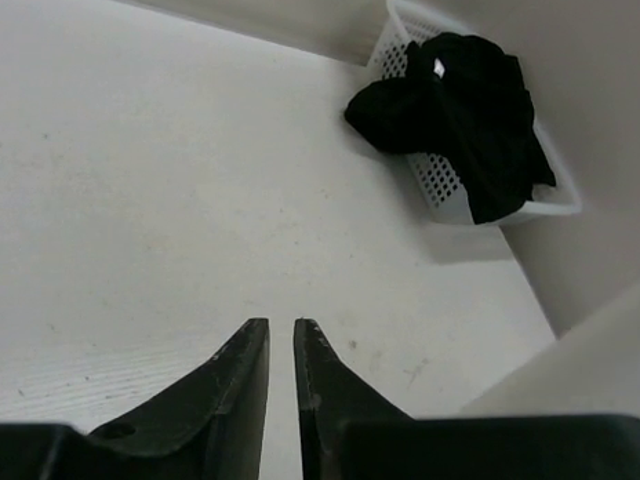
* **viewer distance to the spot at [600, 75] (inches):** 30.8
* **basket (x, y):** [437, 192]
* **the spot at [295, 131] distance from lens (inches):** 25.8
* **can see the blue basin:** nope
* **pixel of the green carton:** no green carton in this image
